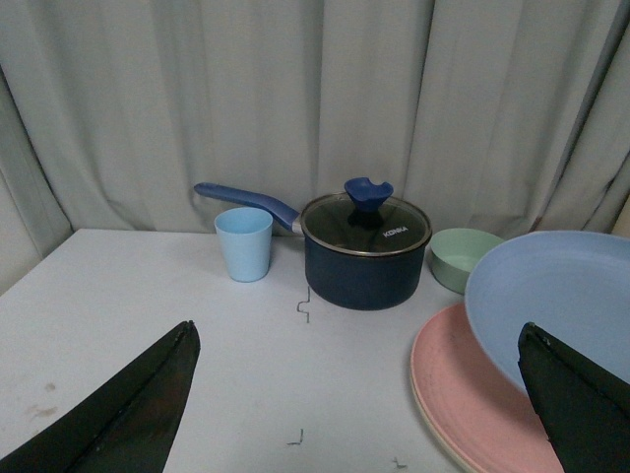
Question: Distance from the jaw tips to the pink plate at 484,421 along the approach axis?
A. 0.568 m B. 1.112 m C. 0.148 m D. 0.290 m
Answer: C. 0.148 m

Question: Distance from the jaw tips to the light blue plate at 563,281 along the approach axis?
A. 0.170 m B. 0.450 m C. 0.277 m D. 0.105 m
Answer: C. 0.277 m

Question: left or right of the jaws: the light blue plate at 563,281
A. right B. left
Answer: A. right

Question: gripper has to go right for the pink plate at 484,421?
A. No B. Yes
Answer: B. Yes

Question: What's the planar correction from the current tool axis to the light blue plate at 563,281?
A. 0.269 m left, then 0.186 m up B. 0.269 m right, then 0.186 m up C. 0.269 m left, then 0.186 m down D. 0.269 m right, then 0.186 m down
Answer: D. 0.269 m right, then 0.186 m down

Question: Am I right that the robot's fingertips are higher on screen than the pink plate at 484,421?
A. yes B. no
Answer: A. yes

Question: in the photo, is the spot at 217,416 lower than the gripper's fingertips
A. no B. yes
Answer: B. yes

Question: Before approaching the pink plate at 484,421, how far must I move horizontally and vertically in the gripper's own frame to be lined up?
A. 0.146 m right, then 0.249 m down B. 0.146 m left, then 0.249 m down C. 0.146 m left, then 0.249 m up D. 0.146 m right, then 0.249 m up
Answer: A. 0.146 m right, then 0.249 m down

